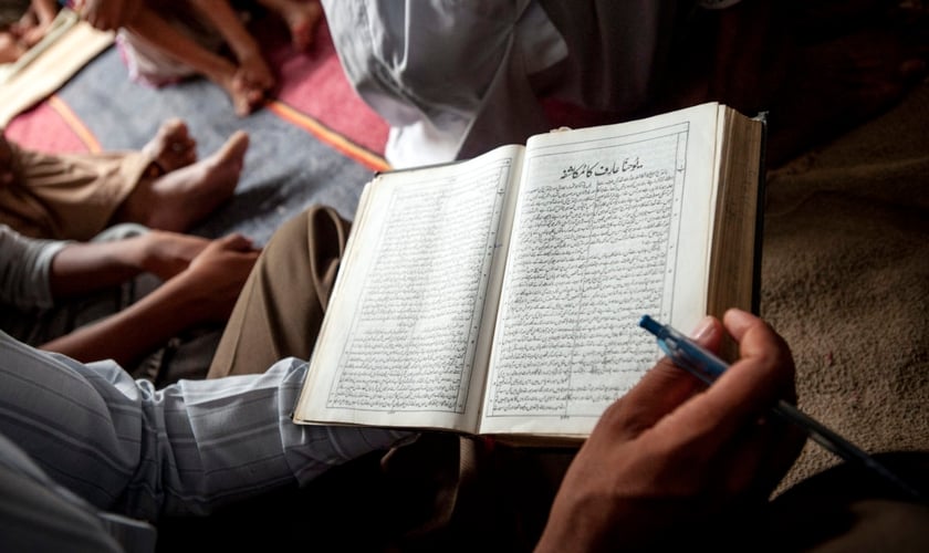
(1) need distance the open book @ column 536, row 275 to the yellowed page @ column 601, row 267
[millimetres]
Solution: 38 millimetres
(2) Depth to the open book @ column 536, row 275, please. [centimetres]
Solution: 47.6 centimetres
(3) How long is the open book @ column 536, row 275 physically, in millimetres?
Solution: 292 millimetres
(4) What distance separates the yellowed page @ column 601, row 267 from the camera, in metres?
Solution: 0.459 metres
